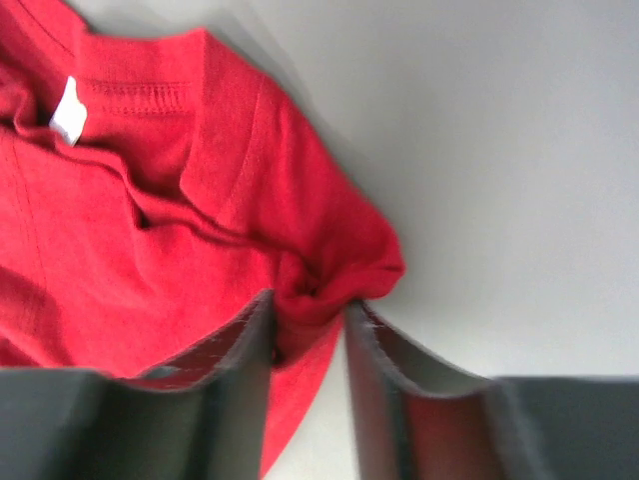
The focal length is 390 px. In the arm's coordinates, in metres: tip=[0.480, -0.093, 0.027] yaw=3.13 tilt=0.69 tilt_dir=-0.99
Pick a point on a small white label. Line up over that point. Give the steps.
Small white label: pixel (69, 112)
Going straight down, the gripper lands at: (309, 296)
Offset right in the picture ≈ -0.101 m
Offset up in the picture ≈ 0.066 m
Picture right, in the arm's axes = (cos(yaw), sin(yaw)) = (cos(3.13), sin(3.13)) = (-1.000, 0.012)
Picture up, in the arm's axes = (-sin(yaw), cos(yaw)) = (-0.012, -1.000)
Move = offset right × picture right + offset up × picture up = -0.101 × (-1.000, 0.012) + 0.066 × (-0.012, -1.000) = (0.100, -0.067) m
Goal = tip + move = (0.480, -0.093) + (0.100, -0.067) = (0.580, -0.160) m
Distance to move = √(0.100² + (-0.067)²) = 0.120 m
Already lined up (within 0.02 m)? 0.120 ≥ 0.02, so no
